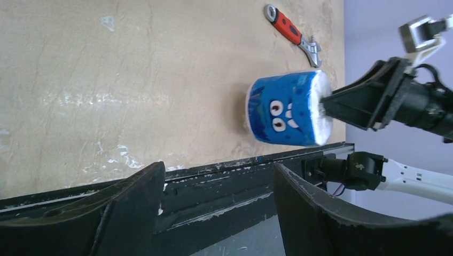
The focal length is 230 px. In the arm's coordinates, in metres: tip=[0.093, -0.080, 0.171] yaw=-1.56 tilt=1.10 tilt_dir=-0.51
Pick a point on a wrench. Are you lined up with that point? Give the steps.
Wrench: at (280, 21)
Spot straight below the gripper: (120, 153)
Gap right in the image ≈ 0.311 m
Gap up in the image ≈ 0.269 m
Image right, in the arm's axes = (cos(yaw), sin(yaw)) = (cos(-1.56), sin(-1.56)) = (0.011, -1.000)
Image up, in the arm's axes = (-sin(yaw), cos(yaw)) = (1.000, 0.011)
Move = gap right * image right + gap up * image up = 0.311 * (0.011, -1.000) + 0.269 * (1.000, 0.011) = (0.272, -0.308) m
New position = tip + move = (0.093, -0.080) + (0.272, -0.308) = (0.365, -0.388) m
Distance to move = sqrt(0.272^2 + (-0.308)^2) = 0.411 m
Lined up (within 0.02 m)? 0.411 >= 0.02, so no
